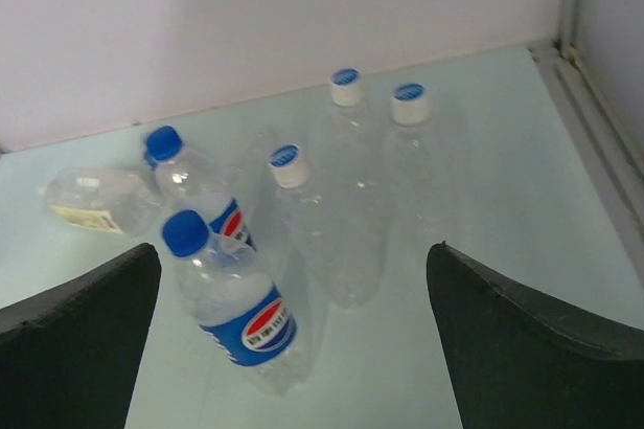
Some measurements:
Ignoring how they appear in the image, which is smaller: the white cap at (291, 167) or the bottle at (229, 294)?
The white cap

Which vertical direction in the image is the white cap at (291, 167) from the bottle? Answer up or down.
Up

